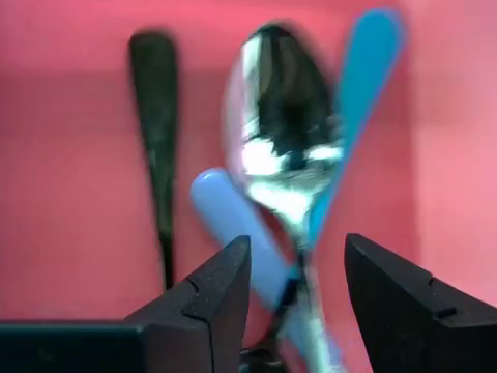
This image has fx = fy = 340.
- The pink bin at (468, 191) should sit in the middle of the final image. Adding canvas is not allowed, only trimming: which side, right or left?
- Left
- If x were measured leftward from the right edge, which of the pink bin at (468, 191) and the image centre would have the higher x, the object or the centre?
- The centre
